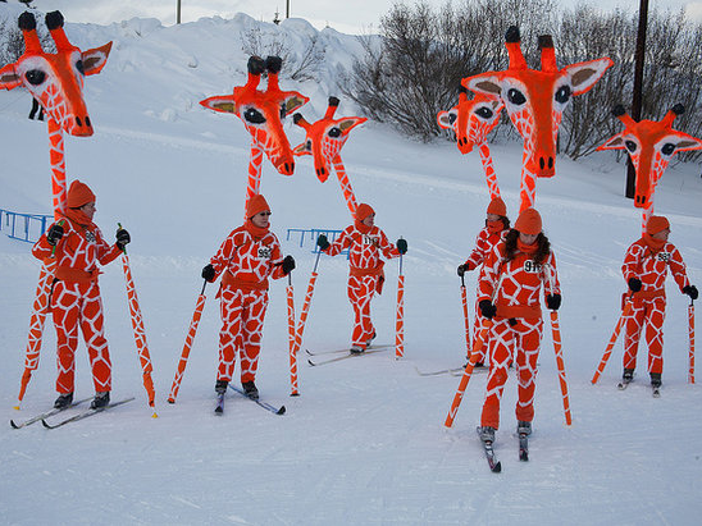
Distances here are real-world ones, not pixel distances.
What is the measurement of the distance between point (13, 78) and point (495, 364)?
5.34 metres

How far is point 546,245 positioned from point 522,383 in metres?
1.17

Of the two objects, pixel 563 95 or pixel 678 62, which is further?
pixel 678 62

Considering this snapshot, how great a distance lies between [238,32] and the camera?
117 ft

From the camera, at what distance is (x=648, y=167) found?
8310 millimetres

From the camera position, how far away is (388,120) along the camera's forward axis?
1232 inches

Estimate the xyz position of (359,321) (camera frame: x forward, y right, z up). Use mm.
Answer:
(9073, 111, -791)

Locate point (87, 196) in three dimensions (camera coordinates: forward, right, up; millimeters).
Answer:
(6157, -2412, 610)

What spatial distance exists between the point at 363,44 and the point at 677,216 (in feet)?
61.3

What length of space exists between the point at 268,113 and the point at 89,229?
248 cm

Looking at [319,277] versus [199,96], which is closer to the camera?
[319,277]

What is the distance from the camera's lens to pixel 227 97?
25.4 ft

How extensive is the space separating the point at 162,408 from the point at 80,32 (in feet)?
105

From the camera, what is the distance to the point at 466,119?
29.2 ft

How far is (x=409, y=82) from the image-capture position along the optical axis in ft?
99.7

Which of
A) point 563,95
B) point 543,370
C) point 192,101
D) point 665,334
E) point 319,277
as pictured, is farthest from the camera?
point 192,101

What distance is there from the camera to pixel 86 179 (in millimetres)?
17050

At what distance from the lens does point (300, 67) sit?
32933 mm

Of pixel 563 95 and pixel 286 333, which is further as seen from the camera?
pixel 286 333

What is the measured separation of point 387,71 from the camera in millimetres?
31250

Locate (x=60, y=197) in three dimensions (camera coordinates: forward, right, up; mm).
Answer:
(6471, -2795, 629)

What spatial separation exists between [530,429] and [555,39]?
28709 mm

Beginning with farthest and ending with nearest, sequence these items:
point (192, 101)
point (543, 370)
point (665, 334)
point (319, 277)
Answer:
point (192, 101)
point (319, 277)
point (665, 334)
point (543, 370)
